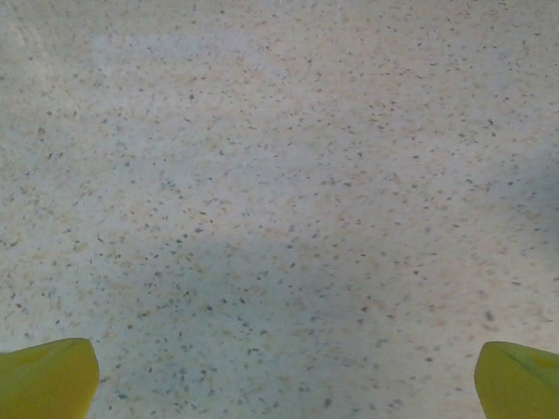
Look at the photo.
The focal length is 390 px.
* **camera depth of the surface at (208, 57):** 30 cm
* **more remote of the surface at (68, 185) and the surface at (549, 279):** the surface at (68, 185)
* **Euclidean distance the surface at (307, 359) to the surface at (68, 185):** 18 cm
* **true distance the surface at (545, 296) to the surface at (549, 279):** 1 cm
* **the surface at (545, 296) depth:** 20 cm
